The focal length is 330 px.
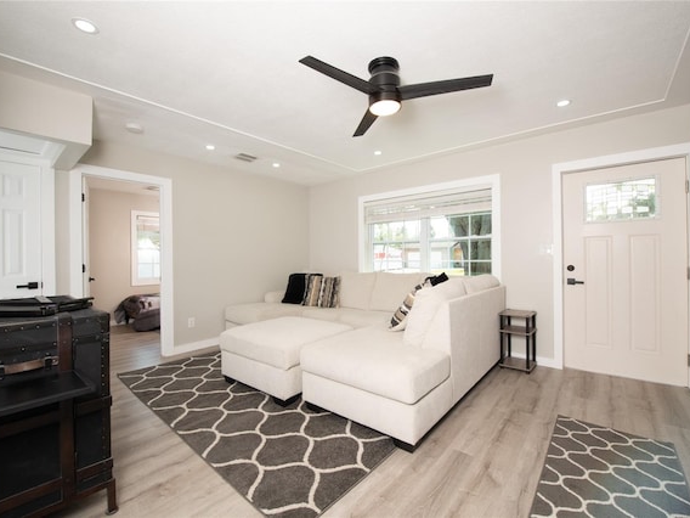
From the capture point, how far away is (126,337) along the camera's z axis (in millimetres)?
4828

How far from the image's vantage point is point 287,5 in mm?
1649

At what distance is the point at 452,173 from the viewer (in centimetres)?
398

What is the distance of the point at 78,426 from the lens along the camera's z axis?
150cm

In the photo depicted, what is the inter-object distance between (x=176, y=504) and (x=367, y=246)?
3.84 m

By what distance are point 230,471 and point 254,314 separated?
7.74ft

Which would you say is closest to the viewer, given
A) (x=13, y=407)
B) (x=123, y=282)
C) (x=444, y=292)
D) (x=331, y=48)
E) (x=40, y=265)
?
(x=13, y=407)

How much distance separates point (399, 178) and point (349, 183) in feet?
3.01

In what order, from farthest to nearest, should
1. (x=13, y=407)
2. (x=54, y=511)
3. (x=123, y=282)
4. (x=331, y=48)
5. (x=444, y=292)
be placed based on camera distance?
(x=123, y=282) > (x=444, y=292) > (x=331, y=48) > (x=54, y=511) > (x=13, y=407)

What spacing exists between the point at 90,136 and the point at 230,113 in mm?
1064

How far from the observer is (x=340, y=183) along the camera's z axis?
206 inches

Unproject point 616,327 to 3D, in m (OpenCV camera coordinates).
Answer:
(2.60, 0.66, 3.05)

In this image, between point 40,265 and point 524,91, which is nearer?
point 524,91

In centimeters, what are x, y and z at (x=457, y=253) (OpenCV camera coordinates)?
(145, -7, 415)

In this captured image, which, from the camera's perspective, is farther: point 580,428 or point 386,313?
point 386,313

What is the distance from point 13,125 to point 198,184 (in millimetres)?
2001

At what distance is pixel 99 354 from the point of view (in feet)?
5.15

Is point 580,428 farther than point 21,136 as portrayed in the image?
No

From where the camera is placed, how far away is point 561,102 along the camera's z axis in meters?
2.60

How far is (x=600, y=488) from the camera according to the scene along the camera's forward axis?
1.61 metres

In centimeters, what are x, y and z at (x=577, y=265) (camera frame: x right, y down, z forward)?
(235, 7, 321)

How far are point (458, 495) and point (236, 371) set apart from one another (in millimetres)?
2017

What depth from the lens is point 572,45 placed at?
1911 mm
